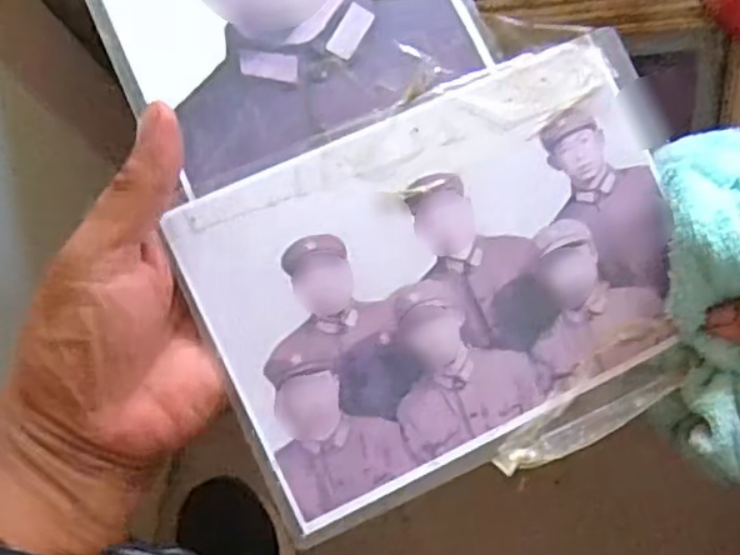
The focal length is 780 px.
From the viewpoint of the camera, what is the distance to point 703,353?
34.8 cm

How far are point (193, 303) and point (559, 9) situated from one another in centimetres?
32.2

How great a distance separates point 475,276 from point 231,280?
10.5 cm

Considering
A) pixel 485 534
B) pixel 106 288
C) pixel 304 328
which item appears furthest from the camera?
pixel 485 534

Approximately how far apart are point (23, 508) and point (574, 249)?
0.25 m

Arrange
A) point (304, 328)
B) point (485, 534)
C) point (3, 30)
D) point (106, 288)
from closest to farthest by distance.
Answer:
point (106, 288) → point (304, 328) → point (3, 30) → point (485, 534)

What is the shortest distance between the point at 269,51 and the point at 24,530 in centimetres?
22.2

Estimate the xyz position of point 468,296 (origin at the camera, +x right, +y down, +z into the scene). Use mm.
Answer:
(44, 9, 342)

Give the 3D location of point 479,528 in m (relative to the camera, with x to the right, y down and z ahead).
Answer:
(0.121, 0.275, 0.848)

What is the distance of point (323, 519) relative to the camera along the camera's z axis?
0.34m

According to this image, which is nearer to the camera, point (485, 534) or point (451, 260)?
point (451, 260)

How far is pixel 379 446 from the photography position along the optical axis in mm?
337

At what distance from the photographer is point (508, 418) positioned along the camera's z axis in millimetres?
341

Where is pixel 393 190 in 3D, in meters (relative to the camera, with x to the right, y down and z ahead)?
(0.011, -0.038, 0.343)

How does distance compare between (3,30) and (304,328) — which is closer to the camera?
(304,328)

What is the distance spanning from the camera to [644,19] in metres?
0.50

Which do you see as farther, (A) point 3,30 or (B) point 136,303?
(A) point 3,30

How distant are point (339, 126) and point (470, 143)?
0.06 m

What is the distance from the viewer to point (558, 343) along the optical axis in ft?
1.14

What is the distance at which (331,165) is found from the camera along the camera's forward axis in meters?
0.34

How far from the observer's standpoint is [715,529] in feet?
2.48

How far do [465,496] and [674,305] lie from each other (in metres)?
0.57

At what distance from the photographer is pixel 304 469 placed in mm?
335
